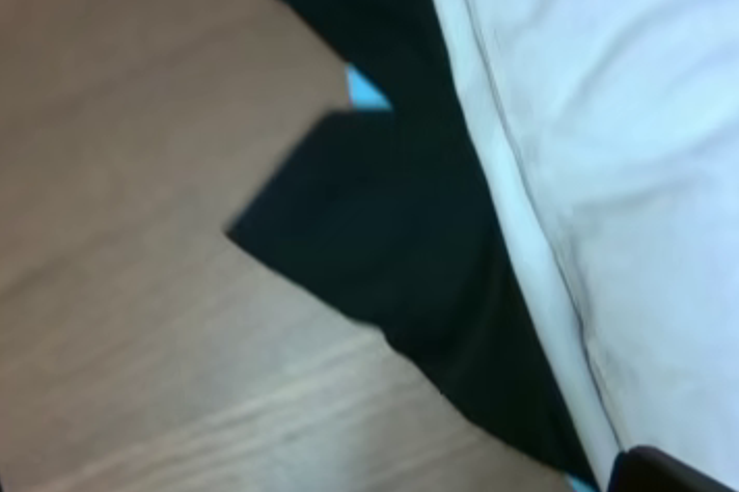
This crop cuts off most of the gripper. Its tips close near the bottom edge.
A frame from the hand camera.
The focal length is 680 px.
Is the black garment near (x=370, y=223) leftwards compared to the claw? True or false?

False.

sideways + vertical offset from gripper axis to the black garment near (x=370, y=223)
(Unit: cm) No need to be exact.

right 4; down 7

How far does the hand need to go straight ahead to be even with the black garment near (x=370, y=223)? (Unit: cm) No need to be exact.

26

